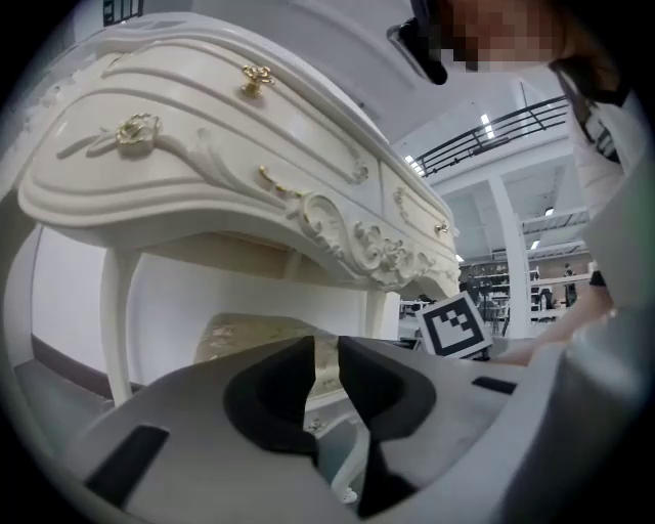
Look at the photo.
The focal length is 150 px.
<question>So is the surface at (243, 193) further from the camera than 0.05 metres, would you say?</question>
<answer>yes</answer>
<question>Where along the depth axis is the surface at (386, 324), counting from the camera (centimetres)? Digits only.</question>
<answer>81.6</answer>
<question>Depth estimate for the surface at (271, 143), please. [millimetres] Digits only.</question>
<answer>112</answer>
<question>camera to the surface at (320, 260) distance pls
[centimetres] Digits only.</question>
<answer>14.4</answer>
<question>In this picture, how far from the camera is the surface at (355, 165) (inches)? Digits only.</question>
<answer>7.0</answer>
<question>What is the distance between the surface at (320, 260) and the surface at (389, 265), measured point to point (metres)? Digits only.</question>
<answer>0.089</answer>
